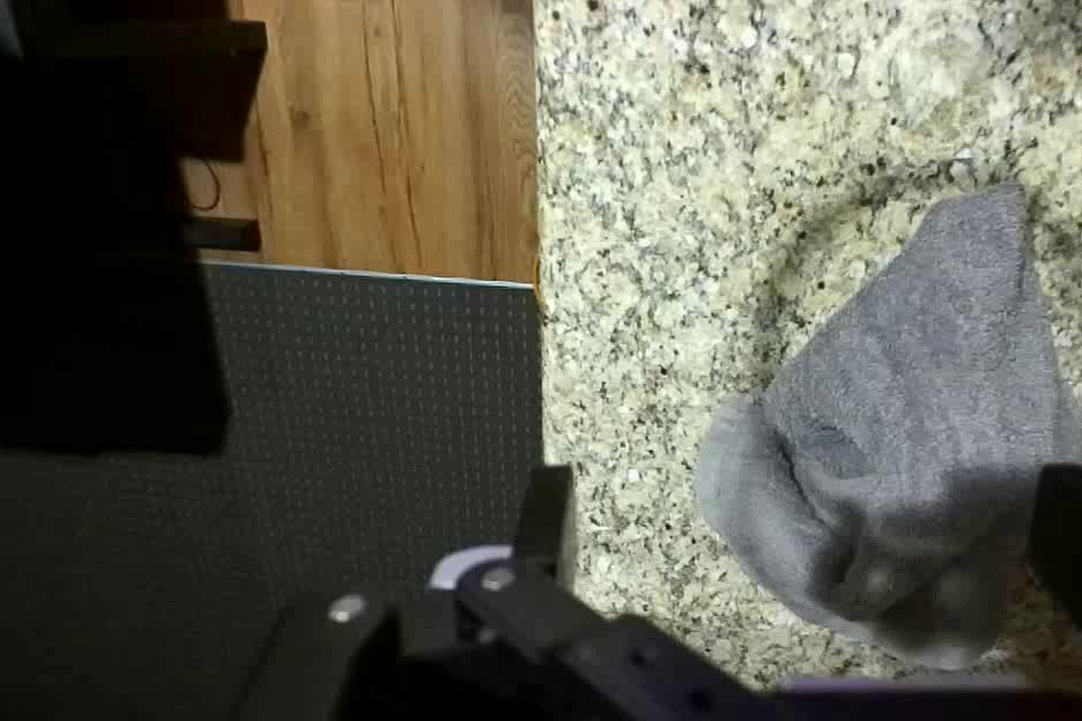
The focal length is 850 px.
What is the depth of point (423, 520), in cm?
175.1
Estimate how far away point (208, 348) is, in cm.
163.5
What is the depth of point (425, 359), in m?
1.58
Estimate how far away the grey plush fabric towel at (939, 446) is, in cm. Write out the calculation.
Actual size ≈ 18.6 cm
Endpoints: (779, 597), (1051, 341)
Size in the image = √((1051 − 779)² + (597 − 341)²) = 374 px
Depth = focal length × actual size ÷ size in the image = 850 × 18.6 ÷ 374 = 42.3 cm
